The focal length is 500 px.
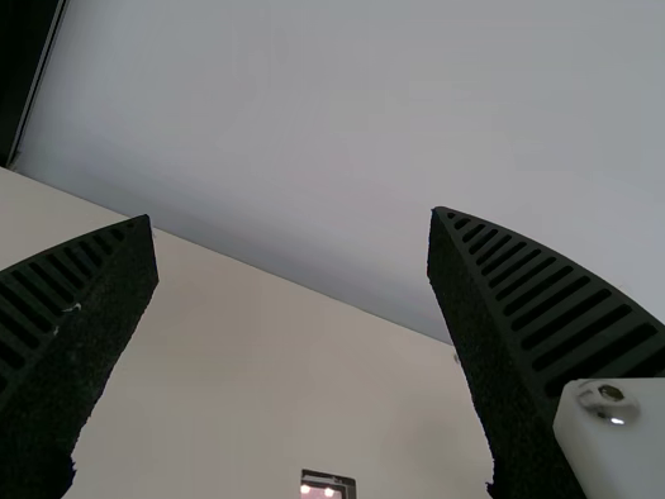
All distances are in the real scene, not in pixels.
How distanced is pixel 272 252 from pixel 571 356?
1.680 ft

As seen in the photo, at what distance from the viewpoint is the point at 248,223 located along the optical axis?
54.6 cm

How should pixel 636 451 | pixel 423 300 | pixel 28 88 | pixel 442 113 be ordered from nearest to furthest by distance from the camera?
1. pixel 636 451
2. pixel 28 88
3. pixel 442 113
4. pixel 423 300

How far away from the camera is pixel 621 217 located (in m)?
0.565

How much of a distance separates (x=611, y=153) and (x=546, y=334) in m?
0.497

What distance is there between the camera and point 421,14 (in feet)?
1.297

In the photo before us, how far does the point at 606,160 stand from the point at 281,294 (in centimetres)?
37.0

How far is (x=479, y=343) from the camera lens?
0.329 ft

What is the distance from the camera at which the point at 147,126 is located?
0.451 metres

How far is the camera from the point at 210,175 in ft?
1.631

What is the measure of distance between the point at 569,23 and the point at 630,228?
0.926 ft

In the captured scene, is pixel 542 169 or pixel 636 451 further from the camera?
pixel 542 169

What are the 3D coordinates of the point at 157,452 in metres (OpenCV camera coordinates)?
(-0.134, 0.155, 0.382)

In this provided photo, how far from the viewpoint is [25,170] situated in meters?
0.479

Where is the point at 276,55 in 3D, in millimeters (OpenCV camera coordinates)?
(-47, -165, 410)

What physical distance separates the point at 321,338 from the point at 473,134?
0.266m

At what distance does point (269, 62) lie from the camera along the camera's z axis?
414 mm

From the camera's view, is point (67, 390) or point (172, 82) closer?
point (67, 390)

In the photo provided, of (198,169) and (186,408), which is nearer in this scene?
(186,408)

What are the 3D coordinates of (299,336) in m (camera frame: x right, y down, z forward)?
(-0.035, 0.091, 0.528)

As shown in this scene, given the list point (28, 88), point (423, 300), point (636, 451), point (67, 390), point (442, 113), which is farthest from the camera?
point (423, 300)

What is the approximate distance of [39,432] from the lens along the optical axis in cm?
8.4

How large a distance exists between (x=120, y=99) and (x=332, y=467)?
389 mm
